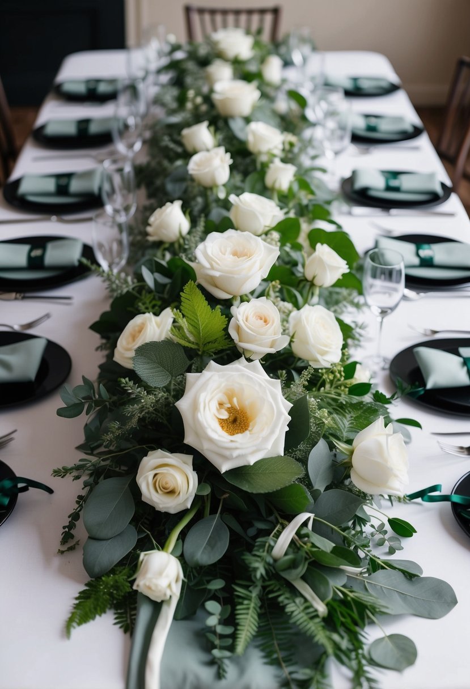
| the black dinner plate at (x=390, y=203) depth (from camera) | 8.6 ft |
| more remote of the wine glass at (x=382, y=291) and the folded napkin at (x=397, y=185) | the folded napkin |
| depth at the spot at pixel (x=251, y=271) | 5.7 ft |
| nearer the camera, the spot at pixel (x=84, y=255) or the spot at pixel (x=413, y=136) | the spot at pixel (x=84, y=255) |
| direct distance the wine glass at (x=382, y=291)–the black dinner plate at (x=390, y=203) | 2.3 ft |
